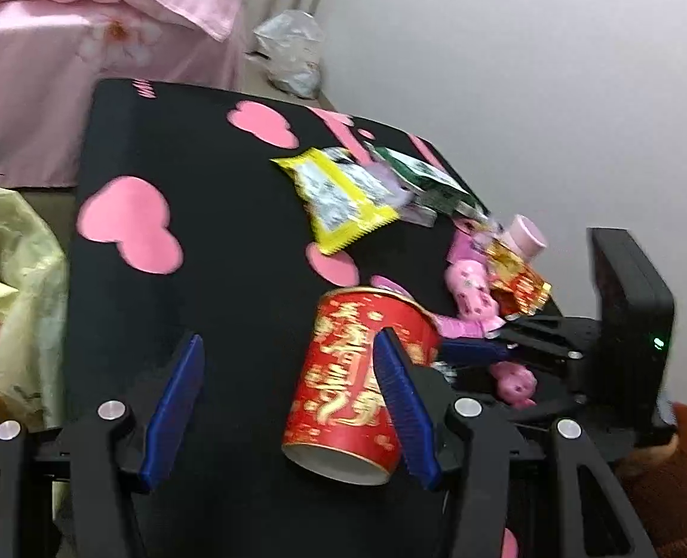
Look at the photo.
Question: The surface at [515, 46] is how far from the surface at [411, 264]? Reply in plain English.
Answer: roughly 87.4 centimeters

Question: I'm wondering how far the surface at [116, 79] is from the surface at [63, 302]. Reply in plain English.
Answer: 28.5 centimeters

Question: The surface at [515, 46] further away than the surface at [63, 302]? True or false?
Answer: true

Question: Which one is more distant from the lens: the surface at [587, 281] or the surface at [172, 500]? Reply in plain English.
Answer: That would be the surface at [587, 281].

